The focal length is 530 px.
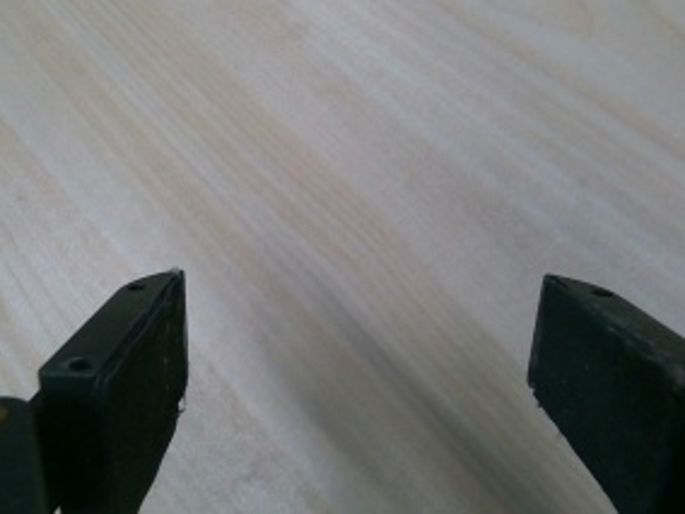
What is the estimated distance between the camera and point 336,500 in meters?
0.12

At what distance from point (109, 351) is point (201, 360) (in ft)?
0.23

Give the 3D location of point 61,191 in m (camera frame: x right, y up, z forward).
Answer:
(-0.082, 0.019, 0.148)

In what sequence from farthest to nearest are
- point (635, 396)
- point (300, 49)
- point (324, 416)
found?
1. point (300, 49)
2. point (324, 416)
3. point (635, 396)

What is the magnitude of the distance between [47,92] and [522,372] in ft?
0.52

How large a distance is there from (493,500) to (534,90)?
0.10 meters

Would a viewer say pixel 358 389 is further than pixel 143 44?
No

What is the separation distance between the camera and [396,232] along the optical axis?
136 millimetres

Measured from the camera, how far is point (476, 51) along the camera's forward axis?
5.67 inches

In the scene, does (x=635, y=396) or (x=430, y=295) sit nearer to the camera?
(x=635, y=396)

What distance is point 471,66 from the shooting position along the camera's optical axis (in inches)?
5.64

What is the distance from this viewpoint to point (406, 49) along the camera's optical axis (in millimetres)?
146

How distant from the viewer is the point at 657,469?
6.9cm

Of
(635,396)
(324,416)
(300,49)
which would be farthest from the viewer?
(300,49)

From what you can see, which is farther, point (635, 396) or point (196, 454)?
point (196, 454)

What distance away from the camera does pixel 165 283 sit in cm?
8.7

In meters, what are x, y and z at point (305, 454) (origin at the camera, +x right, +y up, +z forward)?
(-0.009, -0.049, 0.128)

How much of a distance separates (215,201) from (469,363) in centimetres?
7.9

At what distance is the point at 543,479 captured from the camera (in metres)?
0.12

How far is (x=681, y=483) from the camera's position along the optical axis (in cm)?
6.8

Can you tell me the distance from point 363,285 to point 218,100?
0.223 ft

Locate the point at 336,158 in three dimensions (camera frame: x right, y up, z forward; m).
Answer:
(-0.002, 0.027, 0.142)
